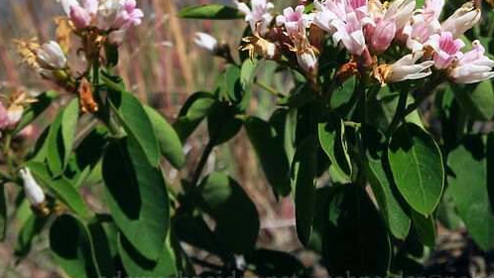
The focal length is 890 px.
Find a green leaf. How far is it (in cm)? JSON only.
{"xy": [136, 197], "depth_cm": 24.8}
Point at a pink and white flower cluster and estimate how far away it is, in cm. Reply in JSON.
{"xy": [369, 0], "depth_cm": 22.3}
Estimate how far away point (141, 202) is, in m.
0.249
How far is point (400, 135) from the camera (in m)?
0.229
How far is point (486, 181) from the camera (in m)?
0.255
